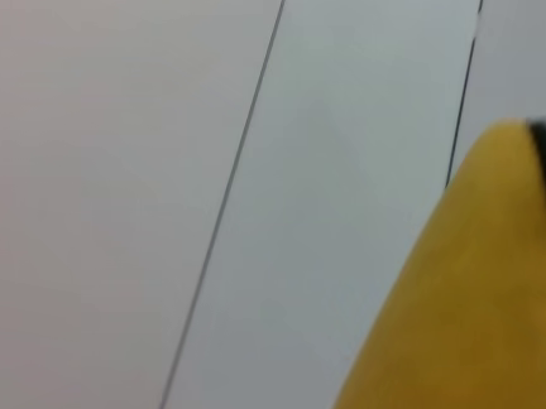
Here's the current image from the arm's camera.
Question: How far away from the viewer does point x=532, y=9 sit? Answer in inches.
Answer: Around 43.5in.

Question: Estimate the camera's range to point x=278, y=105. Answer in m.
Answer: Approximately 0.745m.

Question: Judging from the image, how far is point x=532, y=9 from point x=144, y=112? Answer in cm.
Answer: I get 72.2cm.

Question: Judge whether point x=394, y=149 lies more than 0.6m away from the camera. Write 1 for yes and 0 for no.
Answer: 1

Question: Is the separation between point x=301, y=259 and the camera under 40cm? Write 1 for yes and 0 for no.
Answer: 0

